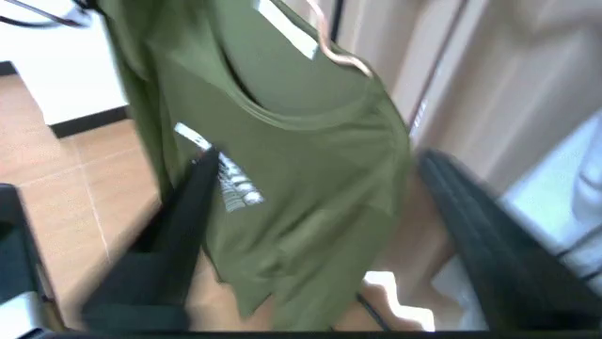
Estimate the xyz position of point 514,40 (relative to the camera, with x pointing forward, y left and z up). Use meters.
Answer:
(0.496, -0.355, 0.215)

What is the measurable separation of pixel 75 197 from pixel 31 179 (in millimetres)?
268

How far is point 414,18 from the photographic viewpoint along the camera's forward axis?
0.591 metres

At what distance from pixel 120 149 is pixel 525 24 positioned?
169.2cm

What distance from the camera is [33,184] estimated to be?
4.560 ft

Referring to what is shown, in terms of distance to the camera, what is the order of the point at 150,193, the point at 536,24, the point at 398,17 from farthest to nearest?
the point at 150,193 > the point at 398,17 > the point at 536,24

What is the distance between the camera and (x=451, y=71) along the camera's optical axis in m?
0.600

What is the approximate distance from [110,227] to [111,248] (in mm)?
106

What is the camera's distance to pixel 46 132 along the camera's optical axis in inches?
63.84

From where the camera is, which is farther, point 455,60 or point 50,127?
point 50,127

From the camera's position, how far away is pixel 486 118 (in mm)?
585

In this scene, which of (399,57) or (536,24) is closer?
(536,24)

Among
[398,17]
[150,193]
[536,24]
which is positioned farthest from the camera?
[150,193]

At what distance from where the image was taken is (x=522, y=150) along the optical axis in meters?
0.542

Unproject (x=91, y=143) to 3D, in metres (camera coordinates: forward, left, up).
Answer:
(1.581, 1.095, 0.142)

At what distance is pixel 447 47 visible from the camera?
22.97 inches

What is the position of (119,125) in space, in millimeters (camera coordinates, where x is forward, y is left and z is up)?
(1687, 1007, 251)

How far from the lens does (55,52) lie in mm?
1396

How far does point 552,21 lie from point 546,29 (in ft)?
0.040

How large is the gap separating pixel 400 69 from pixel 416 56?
47 millimetres

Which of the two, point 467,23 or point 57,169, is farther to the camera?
point 57,169

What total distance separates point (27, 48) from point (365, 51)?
4.945 feet

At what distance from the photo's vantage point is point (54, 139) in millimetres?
1588
